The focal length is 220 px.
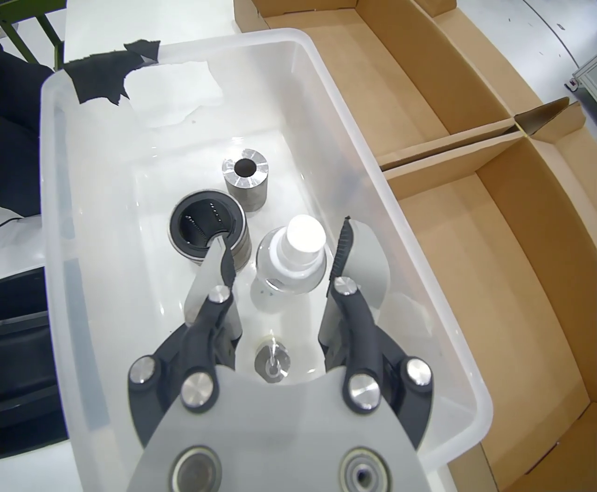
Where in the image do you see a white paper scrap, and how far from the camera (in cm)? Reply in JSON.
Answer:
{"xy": [172, 95], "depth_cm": 18.1}

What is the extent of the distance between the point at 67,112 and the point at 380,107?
31.9cm

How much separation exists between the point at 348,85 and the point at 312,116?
151mm

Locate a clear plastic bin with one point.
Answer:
(353, 140)

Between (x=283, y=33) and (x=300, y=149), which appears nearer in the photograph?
(x=283, y=33)

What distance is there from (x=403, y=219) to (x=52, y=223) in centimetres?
20.0

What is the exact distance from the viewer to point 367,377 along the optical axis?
0.190 feet

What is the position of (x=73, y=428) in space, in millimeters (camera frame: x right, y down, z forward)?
(-96, 87, 87)

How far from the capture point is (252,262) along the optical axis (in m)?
0.21

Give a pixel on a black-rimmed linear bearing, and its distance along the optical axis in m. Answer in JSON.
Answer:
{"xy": [204, 227], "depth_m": 0.186}

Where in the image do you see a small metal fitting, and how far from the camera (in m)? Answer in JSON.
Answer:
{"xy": [272, 361], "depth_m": 0.186}

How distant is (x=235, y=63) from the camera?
17.6 centimetres

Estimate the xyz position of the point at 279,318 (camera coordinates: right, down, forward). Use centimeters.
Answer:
(-1.0, 7.6, 19.9)

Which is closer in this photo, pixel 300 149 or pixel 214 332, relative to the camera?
pixel 214 332

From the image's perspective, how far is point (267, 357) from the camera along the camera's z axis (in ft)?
0.61

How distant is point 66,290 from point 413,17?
451mm

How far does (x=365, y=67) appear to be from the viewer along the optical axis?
0.30 meters

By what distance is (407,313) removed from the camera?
0.14 meters

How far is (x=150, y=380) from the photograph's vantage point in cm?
6.3

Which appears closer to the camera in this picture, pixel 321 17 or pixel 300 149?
pixel 300 149

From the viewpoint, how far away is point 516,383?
0.647 feet

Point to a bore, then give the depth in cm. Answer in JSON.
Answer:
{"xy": [246, 180], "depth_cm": 18.0}
